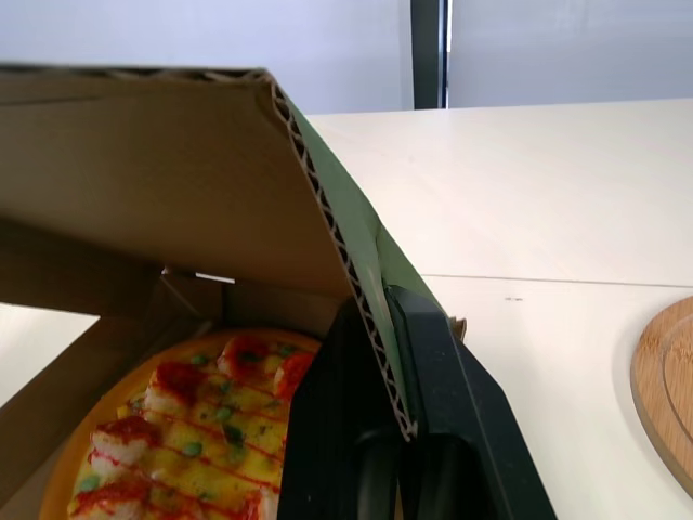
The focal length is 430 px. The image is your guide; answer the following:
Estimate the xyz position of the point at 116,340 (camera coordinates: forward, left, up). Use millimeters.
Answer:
(267, 145, -50)

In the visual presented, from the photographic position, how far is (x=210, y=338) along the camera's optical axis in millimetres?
273

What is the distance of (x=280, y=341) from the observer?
0.885 feet

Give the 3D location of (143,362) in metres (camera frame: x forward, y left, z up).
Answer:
(0.269, 0.129, -0.064)

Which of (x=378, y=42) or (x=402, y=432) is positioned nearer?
(x=402, y=432)

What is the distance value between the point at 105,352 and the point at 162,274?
0.059 metres

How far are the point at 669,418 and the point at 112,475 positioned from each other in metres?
0.276

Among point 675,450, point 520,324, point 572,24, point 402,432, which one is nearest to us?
point 402,432

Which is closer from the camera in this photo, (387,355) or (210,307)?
(387,355)

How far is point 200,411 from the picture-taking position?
23.9cm

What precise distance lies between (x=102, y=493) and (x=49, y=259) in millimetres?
119

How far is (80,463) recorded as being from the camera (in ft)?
0.707

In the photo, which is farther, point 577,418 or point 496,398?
point 577,418

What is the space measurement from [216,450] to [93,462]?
0.061 meters

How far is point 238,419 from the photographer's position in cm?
23.4

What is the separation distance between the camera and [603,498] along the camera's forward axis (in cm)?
19.1

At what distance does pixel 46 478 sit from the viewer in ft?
0.775

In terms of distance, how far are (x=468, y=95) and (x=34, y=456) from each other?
2.445 feet

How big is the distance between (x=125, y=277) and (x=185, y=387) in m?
0.077

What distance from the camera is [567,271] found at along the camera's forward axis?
0.307 m

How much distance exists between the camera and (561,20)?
0.633m

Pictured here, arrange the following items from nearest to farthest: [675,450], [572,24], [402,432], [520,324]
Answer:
[402,432] → [675,450] → [520,324] → [572,24]

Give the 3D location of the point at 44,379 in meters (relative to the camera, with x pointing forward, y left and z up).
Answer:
(0.250, 0.179, -0.070)
